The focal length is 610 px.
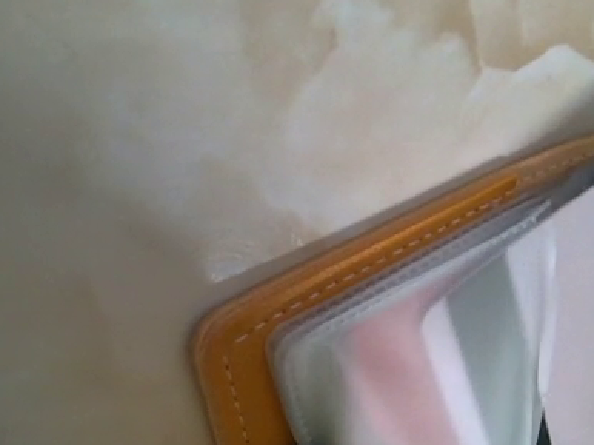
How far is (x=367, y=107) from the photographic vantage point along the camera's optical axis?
0.259 feet

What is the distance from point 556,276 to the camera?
100mm

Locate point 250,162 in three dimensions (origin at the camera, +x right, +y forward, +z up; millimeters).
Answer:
(-5, 72, 7)

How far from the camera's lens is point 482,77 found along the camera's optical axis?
3.53 inches

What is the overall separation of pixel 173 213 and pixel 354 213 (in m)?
0.027

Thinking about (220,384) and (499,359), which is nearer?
(220,384)

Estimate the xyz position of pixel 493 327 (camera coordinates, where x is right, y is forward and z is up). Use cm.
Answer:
(3.2, 9.7, -1.7)

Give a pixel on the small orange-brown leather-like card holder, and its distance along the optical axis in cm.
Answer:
[237,382], 7.9 cm

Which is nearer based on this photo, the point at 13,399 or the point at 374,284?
the point at 13,399

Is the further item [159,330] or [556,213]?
[556,213]

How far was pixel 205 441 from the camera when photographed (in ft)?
0.270

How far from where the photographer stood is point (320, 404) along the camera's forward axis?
84 mm

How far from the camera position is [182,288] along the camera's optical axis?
7.2 cm

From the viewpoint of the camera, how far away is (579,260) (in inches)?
3.96

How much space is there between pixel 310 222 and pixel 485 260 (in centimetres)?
3.0

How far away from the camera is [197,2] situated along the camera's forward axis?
62mm

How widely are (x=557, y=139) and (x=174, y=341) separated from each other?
74mm
